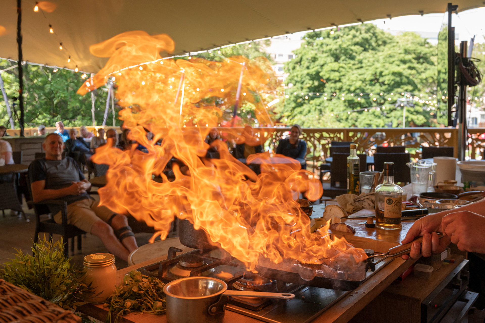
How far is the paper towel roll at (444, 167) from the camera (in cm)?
307.2
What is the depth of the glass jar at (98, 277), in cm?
106.6
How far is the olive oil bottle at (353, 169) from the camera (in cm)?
224.8
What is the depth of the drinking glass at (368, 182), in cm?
240.6
